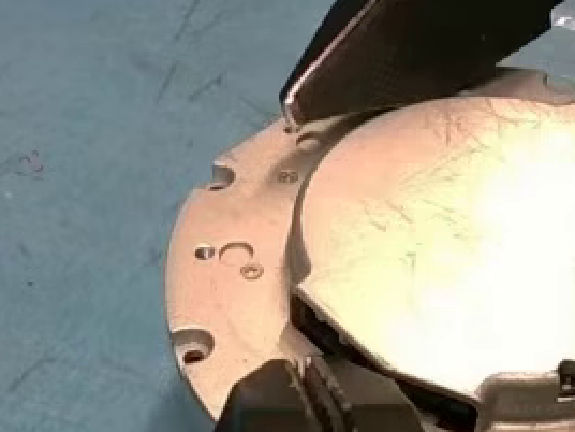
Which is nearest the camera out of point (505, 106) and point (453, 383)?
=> Point (453, 383).
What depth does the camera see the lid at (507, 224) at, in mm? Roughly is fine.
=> ~121 mm.
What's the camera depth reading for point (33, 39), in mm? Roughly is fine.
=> ~248 mm.
